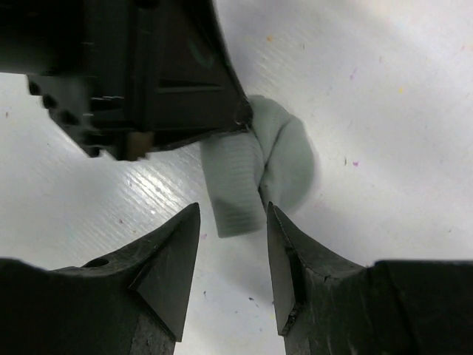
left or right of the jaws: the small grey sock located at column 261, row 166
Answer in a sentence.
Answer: To center on the small grey sock located at column 261, row 166, the arm must translate right.
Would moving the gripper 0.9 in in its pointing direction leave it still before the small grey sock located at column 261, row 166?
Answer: yes
